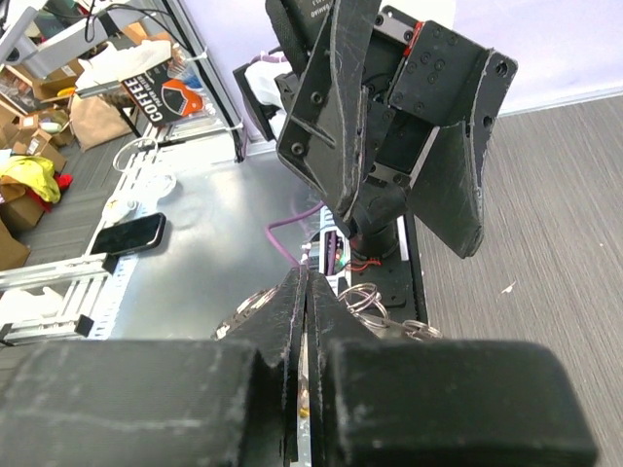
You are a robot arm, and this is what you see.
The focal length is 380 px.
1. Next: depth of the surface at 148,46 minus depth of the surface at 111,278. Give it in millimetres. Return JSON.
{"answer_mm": 132}
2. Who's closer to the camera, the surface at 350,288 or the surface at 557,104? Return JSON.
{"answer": "surface at 350,288"}
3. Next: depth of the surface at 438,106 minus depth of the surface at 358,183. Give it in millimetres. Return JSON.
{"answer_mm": 62}
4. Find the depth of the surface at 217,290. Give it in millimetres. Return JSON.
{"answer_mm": 581}
